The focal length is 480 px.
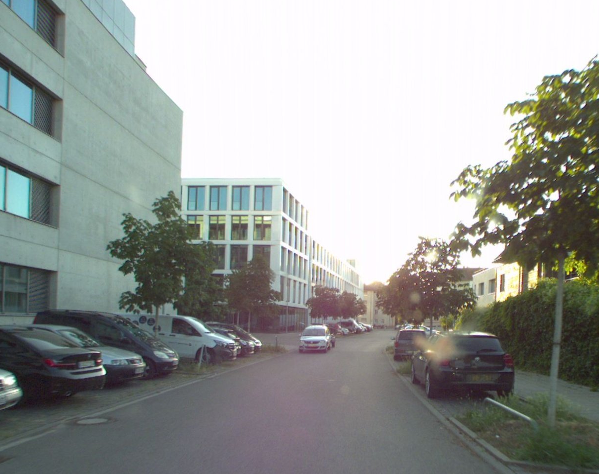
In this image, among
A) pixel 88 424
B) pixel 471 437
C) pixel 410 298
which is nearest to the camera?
pixel 471 437

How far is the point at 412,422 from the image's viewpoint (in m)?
7.28

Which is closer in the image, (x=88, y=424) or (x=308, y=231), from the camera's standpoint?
(x=88, y=424)

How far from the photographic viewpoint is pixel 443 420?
7.23 m

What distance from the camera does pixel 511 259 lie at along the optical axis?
7218mm

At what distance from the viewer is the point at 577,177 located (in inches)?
202

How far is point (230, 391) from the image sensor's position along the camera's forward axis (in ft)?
36.8

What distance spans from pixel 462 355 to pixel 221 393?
551 cm

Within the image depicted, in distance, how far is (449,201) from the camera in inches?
305

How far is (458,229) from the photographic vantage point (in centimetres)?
738

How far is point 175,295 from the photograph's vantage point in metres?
17.1

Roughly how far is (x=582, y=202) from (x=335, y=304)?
48.2m

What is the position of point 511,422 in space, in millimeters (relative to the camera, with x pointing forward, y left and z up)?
(6323, -3034, -2572)

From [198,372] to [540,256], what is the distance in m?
12.0

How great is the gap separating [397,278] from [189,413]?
974 centimetres

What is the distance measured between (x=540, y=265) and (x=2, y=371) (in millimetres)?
7984

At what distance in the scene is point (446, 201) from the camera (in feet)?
24.9

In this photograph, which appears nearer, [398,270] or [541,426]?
[541,426]

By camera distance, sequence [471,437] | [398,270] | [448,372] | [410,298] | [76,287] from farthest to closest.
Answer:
[76,287], [398,270], [410,298], [448,372], [471,437]

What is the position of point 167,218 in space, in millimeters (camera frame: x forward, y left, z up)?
(16820, 4404, 535)

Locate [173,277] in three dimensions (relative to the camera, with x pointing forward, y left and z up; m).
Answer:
(18.30, 4.69, -1.57)

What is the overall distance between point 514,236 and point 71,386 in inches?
303
